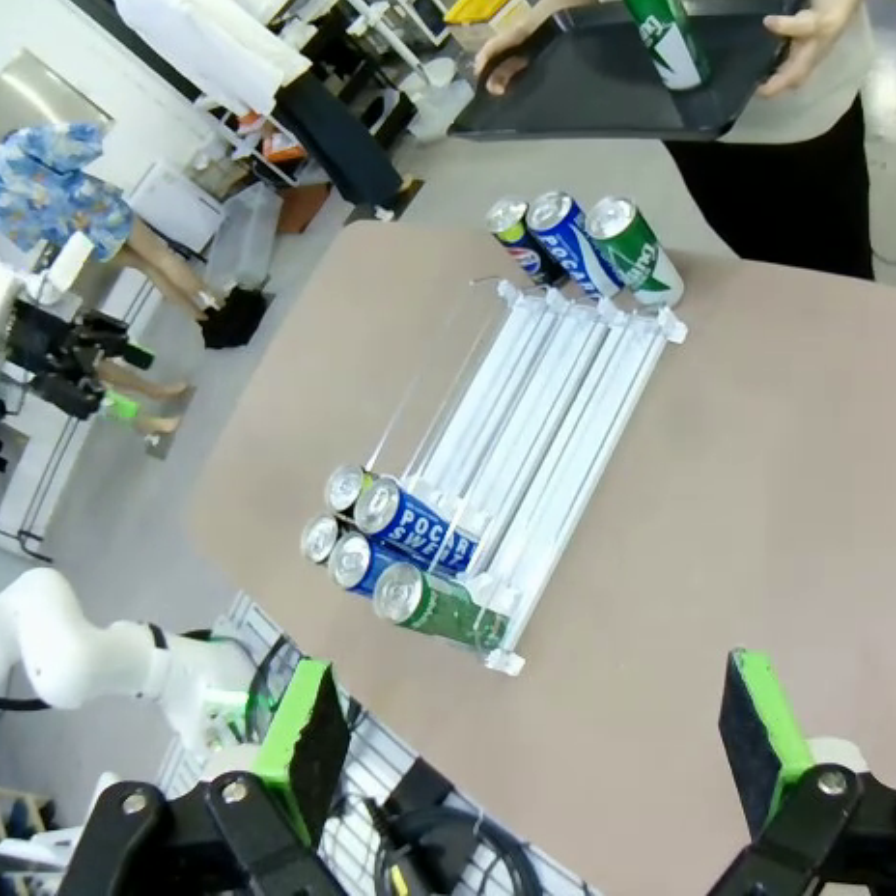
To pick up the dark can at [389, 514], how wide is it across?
About 46 mm, judging by the image.
